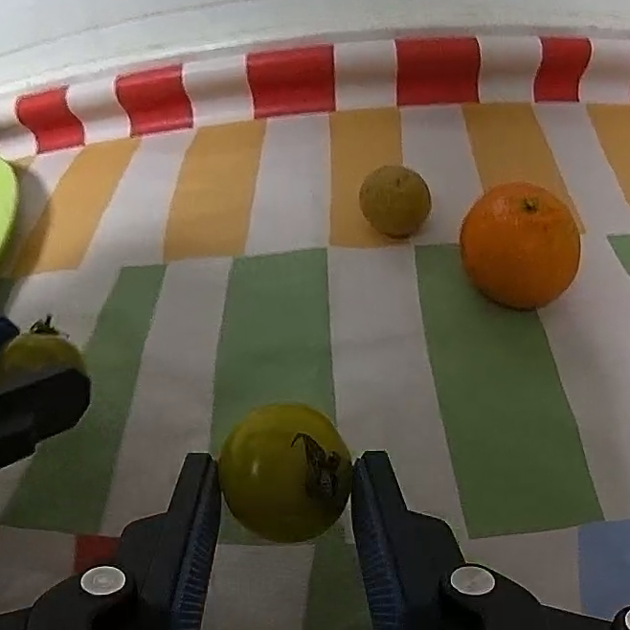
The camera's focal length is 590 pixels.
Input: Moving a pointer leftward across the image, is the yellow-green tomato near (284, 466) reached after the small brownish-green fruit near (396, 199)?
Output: yes
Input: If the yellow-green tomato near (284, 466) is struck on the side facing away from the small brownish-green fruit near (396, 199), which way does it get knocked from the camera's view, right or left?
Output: right
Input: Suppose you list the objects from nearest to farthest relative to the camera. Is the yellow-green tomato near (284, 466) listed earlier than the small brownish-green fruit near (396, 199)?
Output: yes
